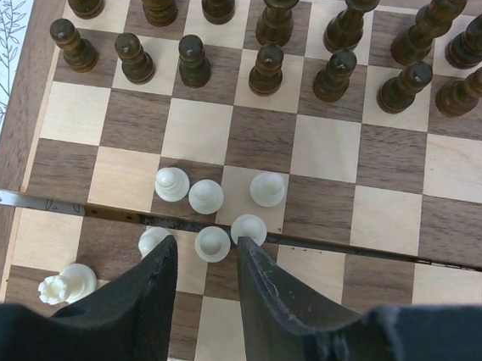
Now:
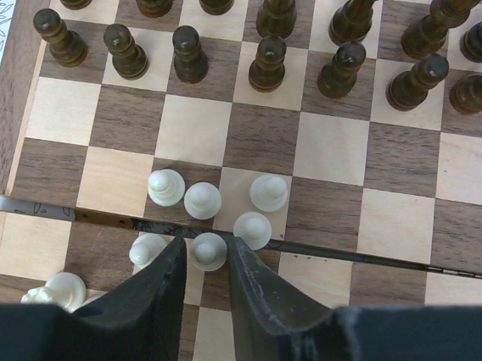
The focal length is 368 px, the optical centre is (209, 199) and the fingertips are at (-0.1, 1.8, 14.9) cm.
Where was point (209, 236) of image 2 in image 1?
[213, 229]
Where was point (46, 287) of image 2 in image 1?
[61, 276]
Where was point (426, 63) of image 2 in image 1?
[412, 69]
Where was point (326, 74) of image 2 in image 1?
[320, 80]
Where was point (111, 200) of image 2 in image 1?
[120, 196]
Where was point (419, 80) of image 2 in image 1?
[406, 85]
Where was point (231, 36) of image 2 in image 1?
[232, 44]
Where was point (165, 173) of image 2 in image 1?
[172, 170]
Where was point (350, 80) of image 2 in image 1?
[342, 85]
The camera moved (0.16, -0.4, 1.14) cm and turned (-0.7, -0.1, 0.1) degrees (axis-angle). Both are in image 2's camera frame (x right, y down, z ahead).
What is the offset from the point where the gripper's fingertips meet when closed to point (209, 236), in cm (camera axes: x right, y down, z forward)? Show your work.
Match in image 1: (213, 229)
Lens distortion: small
Without the rotation = (213, 229) rotated by (0.7, 0.1, -0.1) degrees = (214, 224)
Parallax in y = 224 - 236 = -12 px
Pixels from centre = 224 - 199 = 25 px
Depth = (focal length · move down - pixels from centre · move ahead) / parallax = (368 · (-0.4) - 25 · 1.14) / (-12) = (-147.2 - 28.5) / (-12) = -175.7 / (-12) = 14.6 cm
Right of the camera = (x - centre x) · depth / focal length = (209 - 209) · 14.6 / 368 = 0.0 cm
Down from the camera = (y - centre y) · depth / focal length = (236 - 199) · 14.6 / 368 = 1.5 cm
Offset = (right, down, depth) - fingertips = (0.0, 1.5, 14.6) - (-0.1, 1.8, 14.9) = (0.1, -0.3, -0.3) cm
Between the fingers? yes
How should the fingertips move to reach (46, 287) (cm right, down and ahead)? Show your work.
Match in image 1: (61, 276)
Lens distortion: small
Without the rotation = (61, 276) rotated by (0.7, 0.1, -0.1) degrees = (62, 272)
Parallax in x = 62 - 46 = 16 px
Pixels from centre = 62 - 209 = -147 px
Depth = (focal length · move right - pixels from centre · move ahead) / parallax = (368 · 0.16 - (-147) · 1.14) / 16 = (58.88 - (-167.58)) / 16 = 226.46 / 16 = 14.2 cm
Right of the camera ≈ -6.4 cm
Down from the camera ≈ 3.5 cm
Offset = (right, down, depth) - fingertips = (-6.4, 3.5, 14.2) - (-0.1, 1.8, 14.9) = (-6.3, 1.7, -0.7) cm
Between the fingers? no
